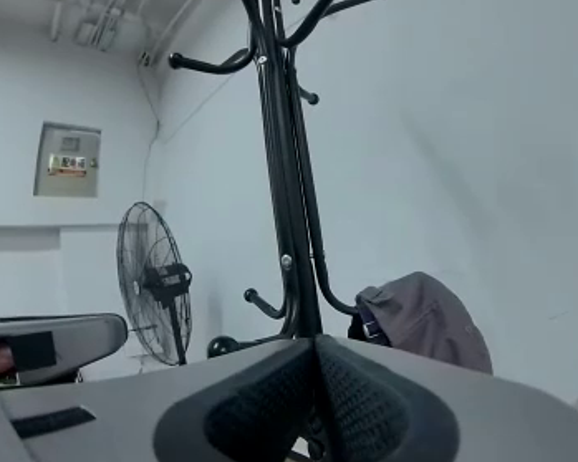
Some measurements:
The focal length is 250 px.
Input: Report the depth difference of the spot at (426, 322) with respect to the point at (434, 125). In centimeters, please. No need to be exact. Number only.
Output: -42
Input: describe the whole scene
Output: A low, upward-looking view of a white-walled room with a black coat rack in the middle and a cap hanging on one of its lower hooks. A black fan stands to the left, with a metal panel box on the wall above it. A grey surface with black mesh areas fills the bottom of the view, and a grey padded-looking object is at the left edge.
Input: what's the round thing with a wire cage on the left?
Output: a black electric fan
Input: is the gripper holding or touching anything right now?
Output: Can't tell for sure, since no clear fingers gripping an object are visible, only a grey surface with black mesh areas at the bottom edge.
